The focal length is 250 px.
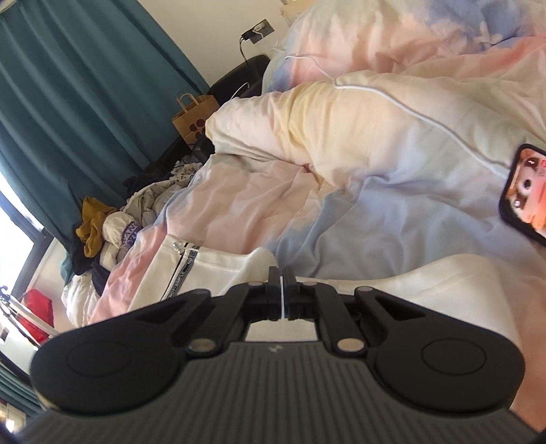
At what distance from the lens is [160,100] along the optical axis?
1.441 metres

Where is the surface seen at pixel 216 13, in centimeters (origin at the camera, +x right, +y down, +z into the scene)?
(-34.9, -112.9, 109.3)

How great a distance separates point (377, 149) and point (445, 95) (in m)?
0.101

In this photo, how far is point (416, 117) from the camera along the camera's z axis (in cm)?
21.3

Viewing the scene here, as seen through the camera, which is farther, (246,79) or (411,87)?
(246,79)

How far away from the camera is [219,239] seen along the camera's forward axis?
350 mm

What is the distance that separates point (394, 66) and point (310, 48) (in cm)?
18.2

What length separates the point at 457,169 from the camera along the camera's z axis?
197 mm

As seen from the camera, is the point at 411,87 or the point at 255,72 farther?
the point at 255,72

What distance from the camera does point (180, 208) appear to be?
0.455m

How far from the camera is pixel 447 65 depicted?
294 mm

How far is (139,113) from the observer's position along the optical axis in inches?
53.26

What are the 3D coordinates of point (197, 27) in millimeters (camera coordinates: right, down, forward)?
(-501, -1156, 1226)

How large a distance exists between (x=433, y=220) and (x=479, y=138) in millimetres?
90

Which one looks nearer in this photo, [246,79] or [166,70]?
[246,79]

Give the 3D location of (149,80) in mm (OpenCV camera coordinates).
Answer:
(-844, -874, 1367)

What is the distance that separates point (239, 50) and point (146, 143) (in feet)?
2.644

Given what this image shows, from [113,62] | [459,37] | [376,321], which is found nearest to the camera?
[376,321]

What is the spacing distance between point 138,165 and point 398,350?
1.618 metres

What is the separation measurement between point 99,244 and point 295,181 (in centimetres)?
96.4

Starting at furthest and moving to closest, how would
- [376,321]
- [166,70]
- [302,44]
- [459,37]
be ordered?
[166,70] > [302,44] > [459,37] > [376,321]

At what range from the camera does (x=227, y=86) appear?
1.348 meters

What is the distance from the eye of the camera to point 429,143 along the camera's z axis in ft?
0.692
